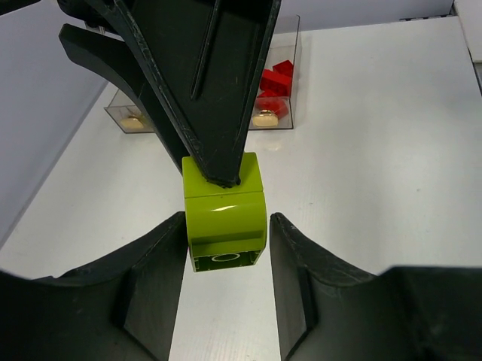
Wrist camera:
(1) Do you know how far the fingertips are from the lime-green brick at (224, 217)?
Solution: Approximately 3.6cm.
